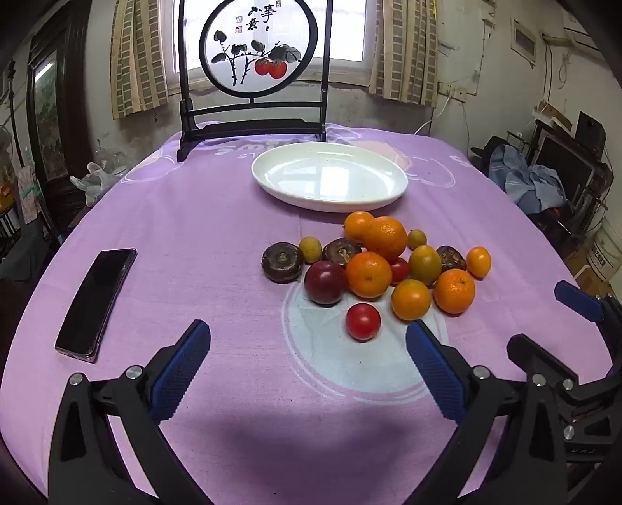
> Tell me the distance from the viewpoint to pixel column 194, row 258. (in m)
I'd estimate 0.253m.
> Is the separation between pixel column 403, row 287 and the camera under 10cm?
Nope
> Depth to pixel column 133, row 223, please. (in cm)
The camera is 29.4cm from pixel column 133, row 223.
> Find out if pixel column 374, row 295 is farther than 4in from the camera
Yep
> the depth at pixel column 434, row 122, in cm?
Close to 102.6cm.
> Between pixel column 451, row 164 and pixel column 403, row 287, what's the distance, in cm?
Roughly 48.8cm.
